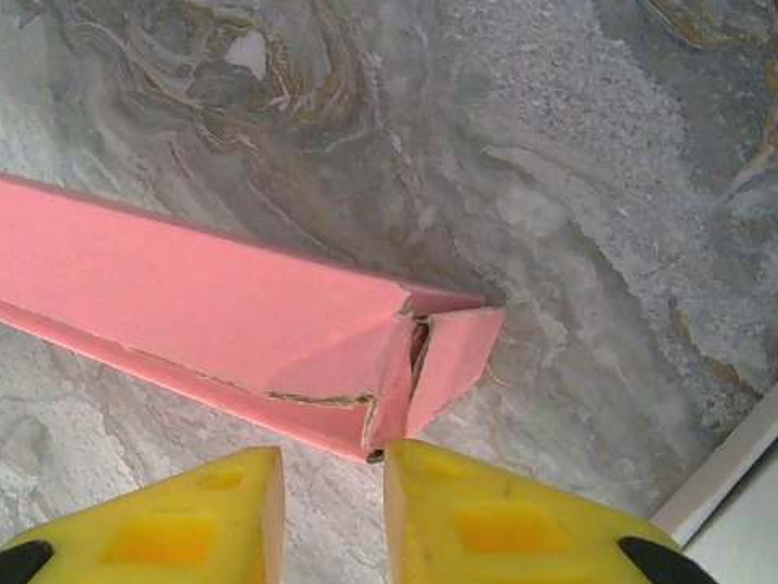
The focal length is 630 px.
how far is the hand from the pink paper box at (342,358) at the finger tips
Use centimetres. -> 1.9
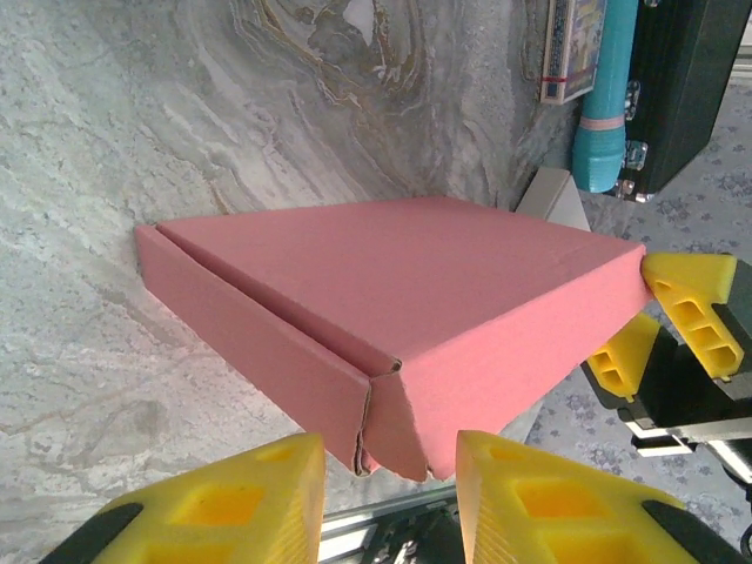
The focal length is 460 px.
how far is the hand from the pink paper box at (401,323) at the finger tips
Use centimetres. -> 3.5
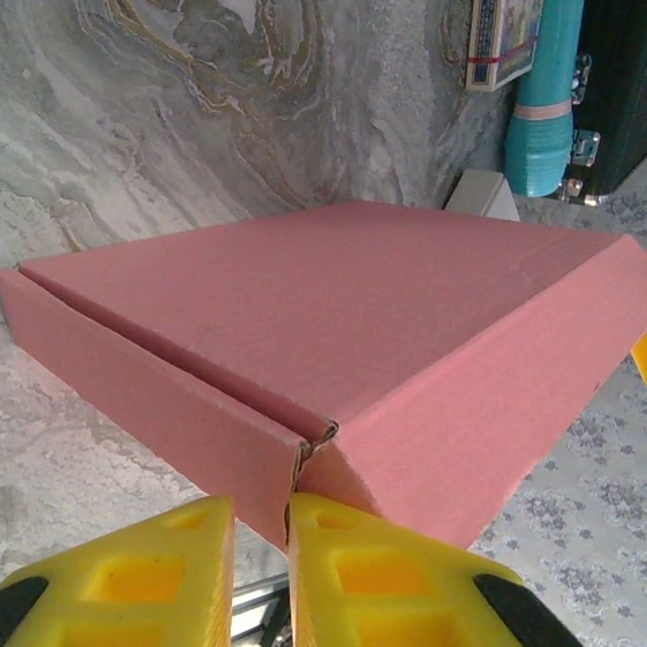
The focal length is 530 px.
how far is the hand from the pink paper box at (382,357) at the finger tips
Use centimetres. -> 4.2
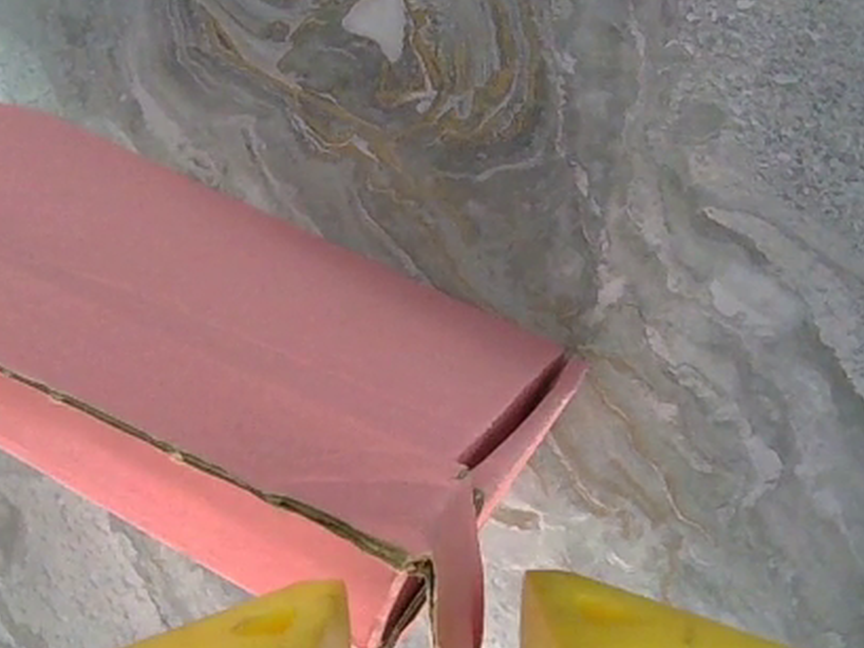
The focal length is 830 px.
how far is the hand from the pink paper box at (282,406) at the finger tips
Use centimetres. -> 4.0
